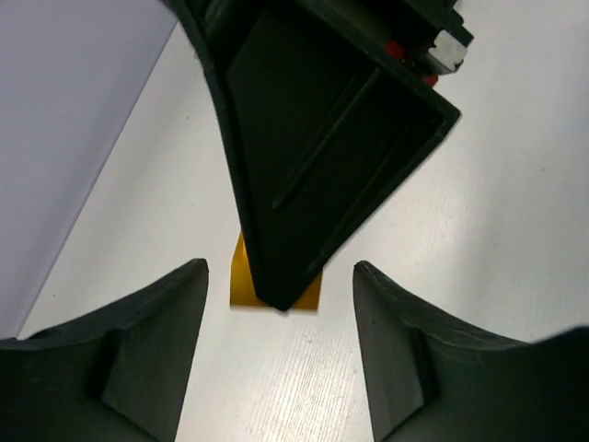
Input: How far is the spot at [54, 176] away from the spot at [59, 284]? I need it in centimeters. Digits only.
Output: 16.7
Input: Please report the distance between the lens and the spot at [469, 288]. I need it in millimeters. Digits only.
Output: 319
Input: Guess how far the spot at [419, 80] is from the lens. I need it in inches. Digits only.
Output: 3.5
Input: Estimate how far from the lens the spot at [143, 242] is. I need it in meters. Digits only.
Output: 0.493
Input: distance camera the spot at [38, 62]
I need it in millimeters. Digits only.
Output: 503
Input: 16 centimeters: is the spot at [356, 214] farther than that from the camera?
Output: No.
